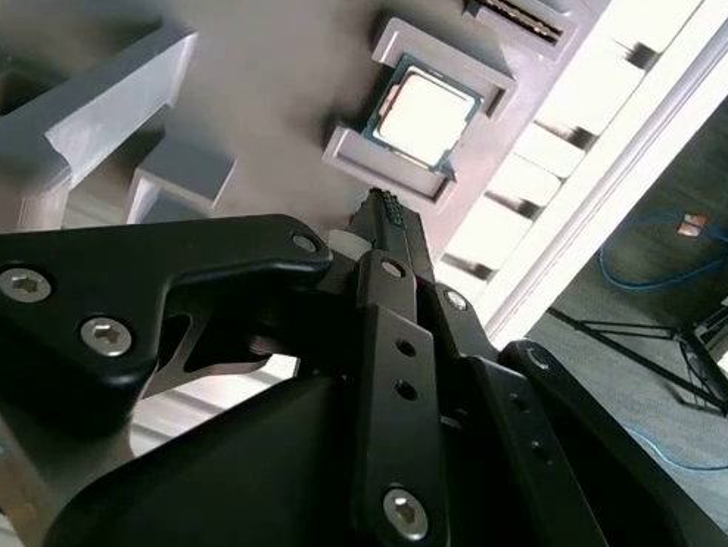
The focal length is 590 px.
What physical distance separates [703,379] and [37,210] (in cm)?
127.9

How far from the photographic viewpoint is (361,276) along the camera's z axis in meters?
0.118

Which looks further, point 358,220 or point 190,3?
point 190,3

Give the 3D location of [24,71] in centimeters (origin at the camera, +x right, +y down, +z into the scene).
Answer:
(-14.3, -8.5, 23.7)

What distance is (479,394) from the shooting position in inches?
3.84

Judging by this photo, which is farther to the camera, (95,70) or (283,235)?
(95,70)

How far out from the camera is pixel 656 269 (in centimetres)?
131.5

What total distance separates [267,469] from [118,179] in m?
0.233

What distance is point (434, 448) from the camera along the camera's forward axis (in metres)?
0.078

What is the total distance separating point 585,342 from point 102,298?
1454 mm

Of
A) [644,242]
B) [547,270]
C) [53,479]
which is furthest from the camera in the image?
[644,242]

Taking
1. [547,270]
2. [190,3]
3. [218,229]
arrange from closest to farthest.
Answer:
[218,229] → [190,3] → [547,270]

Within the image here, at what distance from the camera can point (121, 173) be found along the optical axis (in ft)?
0.877

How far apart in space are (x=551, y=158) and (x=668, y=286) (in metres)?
1.230

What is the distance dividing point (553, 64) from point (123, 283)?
21.2 cm

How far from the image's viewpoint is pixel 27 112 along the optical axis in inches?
5.28

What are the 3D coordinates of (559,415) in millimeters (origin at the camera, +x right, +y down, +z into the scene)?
(36, 26, 110)

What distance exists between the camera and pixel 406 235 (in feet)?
0.507

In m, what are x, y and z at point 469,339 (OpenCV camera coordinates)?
(0.021, 0.013, 0.120)

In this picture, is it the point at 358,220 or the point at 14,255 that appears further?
the point at 358,220

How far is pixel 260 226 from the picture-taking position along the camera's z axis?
11.4 cm

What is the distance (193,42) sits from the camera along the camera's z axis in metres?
0.235
